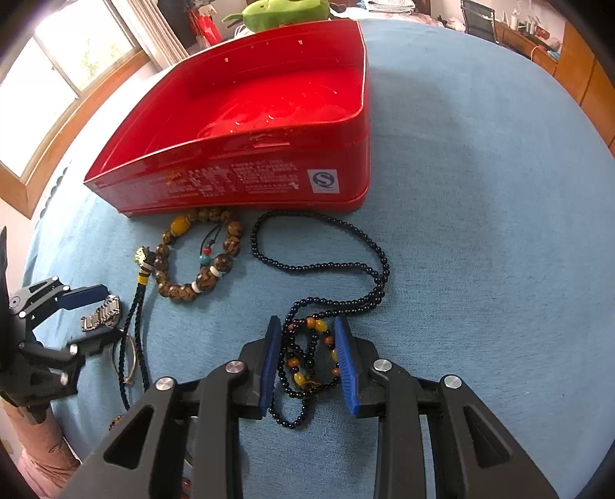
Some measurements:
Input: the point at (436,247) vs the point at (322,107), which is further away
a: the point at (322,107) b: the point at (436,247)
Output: a
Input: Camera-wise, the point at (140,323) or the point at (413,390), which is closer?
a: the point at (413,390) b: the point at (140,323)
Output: a
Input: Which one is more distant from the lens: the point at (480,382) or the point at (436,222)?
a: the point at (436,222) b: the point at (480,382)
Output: a
